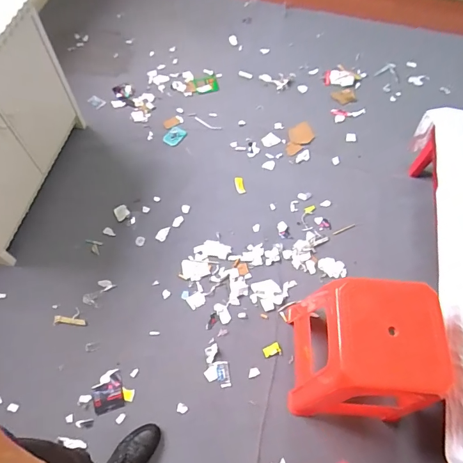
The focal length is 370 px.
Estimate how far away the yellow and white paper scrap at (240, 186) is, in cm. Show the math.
Opposite edges: (237, 176), (241, 194)
Real size ≈ 8.1 cm
Apparent size = sqrt((241 - 237)^2 + (194 - 176)^2) = 18 px
Distance from the camera = focal length * real size / apparent size = 370 * 8.1 / 18 = 166.5 cm
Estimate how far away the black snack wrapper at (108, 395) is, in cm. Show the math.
Opposite edges: (112, 373), (120, 407)
Real size ≈ 12.1 cm
Apparent size = sqrt((120 - 112)^2 + (407 - 373)^2) = 35 px
Distance from the camera = focal length * real size / apparent size = 370 * 12.1 / 35 = 127.9 cm
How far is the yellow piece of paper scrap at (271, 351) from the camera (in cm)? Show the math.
Opposite edges: (262, 353), (280, 347)
Real size ≈ 6.7 cm
Apparent size = sqrt((280 - 262)^2 + (353 - 347)^2) = 19 px
Distance from the camera = focal length * real size / apparent size = 370 * 6.7 / 19 = 130.5 cm
